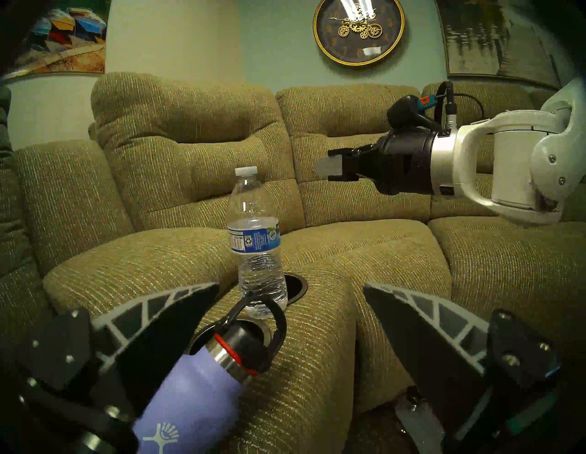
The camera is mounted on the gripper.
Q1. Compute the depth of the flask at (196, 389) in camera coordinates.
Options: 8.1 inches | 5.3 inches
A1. 5.3 inches

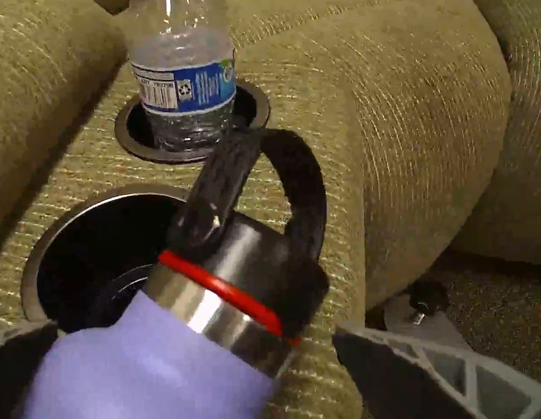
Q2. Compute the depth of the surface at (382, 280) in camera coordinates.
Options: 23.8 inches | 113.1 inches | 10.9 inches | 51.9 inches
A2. 23.8 inches

